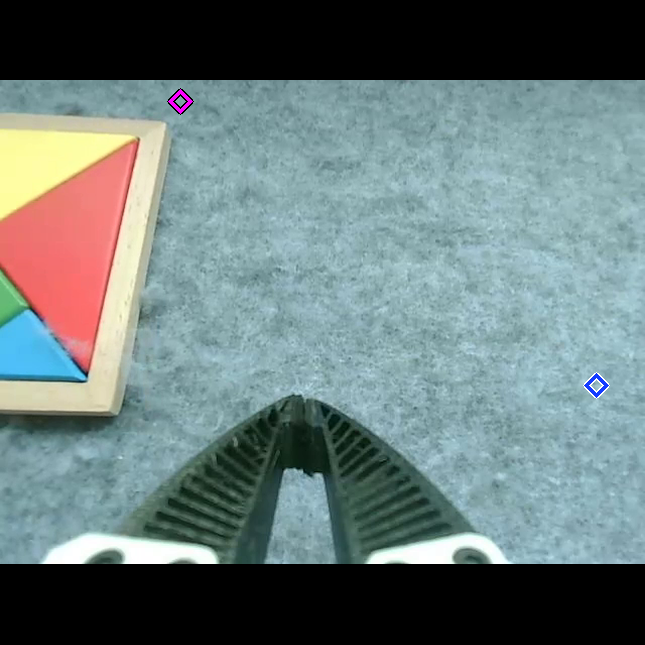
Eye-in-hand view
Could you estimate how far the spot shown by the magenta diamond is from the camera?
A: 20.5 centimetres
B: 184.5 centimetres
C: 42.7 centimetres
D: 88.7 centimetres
A: 20.5 centimetres
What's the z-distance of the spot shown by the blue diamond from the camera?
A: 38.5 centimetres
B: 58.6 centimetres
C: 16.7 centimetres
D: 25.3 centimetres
C: 16.7 centimetres
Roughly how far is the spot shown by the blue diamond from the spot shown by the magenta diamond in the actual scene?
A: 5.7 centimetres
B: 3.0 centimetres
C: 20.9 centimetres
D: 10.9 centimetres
C: 20.9 centimetres
